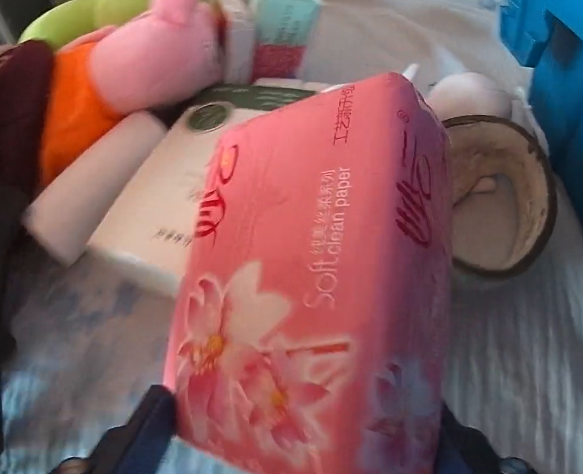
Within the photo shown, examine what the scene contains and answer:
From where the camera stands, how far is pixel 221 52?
0.222 metres

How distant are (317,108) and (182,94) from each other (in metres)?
0.147

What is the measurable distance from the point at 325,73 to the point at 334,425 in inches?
10.51

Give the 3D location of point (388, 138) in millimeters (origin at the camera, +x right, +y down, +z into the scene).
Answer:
(23, -24, 85)

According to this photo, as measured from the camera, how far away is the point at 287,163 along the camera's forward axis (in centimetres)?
10.2

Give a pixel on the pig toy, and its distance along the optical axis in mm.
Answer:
(156, 58), 195 mm

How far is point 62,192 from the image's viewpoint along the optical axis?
0.190 m

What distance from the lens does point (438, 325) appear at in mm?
84

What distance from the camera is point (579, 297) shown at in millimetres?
149

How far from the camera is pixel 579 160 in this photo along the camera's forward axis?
16.0cm

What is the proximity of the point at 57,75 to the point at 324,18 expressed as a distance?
26.2 cm

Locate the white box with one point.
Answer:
(156, 222)

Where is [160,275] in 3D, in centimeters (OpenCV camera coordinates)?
(-5.7, 1.5, 15.4)

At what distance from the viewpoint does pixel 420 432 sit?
0.248ft

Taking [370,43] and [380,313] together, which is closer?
[380,313]

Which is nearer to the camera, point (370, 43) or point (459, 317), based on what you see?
point (459, 317)

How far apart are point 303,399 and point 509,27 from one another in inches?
7.88

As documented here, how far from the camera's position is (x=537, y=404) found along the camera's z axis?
126 mm

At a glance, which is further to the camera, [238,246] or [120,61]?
[120,61]

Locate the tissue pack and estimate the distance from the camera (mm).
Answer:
[320, 289], 80 mm
